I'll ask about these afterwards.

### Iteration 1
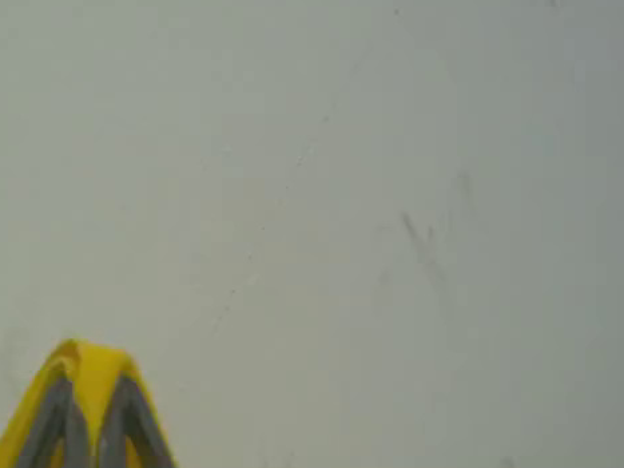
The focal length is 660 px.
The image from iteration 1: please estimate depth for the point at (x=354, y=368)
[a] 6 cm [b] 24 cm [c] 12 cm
[b]

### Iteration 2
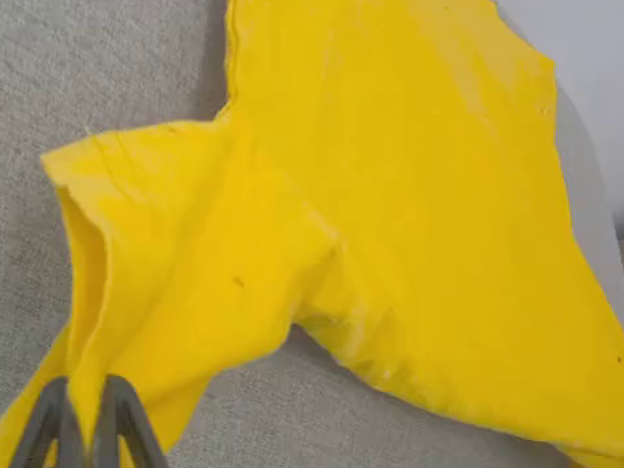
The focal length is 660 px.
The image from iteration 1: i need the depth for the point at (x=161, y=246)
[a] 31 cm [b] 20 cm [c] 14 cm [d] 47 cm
[b]
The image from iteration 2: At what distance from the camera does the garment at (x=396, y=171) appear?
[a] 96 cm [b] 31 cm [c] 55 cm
[b]
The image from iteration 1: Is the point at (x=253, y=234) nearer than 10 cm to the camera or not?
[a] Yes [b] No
[b]
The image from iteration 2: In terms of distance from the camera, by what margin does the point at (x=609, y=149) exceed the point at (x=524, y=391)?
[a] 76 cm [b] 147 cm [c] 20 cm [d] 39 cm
[a]
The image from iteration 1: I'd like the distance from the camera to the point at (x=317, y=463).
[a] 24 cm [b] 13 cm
[a]
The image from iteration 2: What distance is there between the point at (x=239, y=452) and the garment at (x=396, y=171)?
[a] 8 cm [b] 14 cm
[b]
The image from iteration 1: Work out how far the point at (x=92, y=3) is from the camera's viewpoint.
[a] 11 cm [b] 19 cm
[b]
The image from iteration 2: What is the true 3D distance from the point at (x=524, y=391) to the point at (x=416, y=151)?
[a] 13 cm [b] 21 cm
[a]
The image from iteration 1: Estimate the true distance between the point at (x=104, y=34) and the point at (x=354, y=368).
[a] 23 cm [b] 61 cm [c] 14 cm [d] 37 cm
[c]
